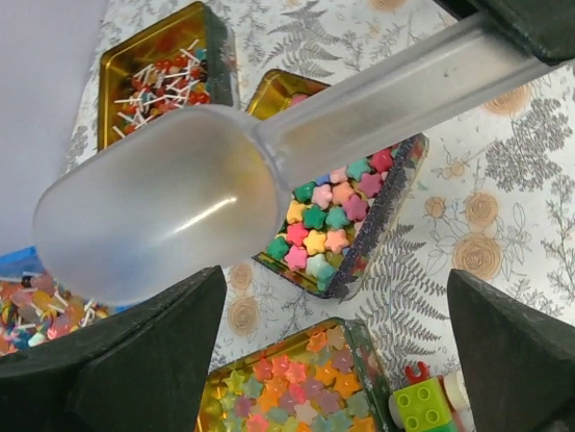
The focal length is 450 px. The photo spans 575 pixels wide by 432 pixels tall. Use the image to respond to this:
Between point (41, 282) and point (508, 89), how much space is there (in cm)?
55.1

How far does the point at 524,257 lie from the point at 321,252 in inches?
6.90

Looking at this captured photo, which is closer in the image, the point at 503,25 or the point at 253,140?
the point at 503,25

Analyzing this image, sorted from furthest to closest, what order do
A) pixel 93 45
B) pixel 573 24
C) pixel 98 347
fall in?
pixel 93 45
pixel 573 24
pixel 98 347

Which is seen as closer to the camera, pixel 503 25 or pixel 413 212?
pixel 503 25

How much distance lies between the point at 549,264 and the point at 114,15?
68.6 centimetres

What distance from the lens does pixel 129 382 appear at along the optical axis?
0.283 ft

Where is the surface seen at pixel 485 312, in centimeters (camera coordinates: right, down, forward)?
(4.8, 2.3, 10.3)

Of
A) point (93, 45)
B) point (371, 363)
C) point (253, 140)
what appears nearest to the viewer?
point (253, 140)

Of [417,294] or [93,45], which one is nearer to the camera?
[417,294]

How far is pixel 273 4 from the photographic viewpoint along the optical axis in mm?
539

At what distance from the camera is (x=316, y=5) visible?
50.5cm

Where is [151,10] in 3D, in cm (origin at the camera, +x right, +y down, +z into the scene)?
(-19.0, -28.9, 65.9)

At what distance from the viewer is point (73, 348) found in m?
0.085

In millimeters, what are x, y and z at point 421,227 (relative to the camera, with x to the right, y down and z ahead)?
(119, 10, 385)

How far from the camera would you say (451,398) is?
318 millimetres

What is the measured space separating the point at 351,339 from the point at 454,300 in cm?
22.6

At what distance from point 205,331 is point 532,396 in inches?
3.44

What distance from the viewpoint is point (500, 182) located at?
14.10 inches

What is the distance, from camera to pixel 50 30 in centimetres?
65.7

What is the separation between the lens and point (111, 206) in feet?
0.511

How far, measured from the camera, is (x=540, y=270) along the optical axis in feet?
1.074

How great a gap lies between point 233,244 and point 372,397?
0.758 ft
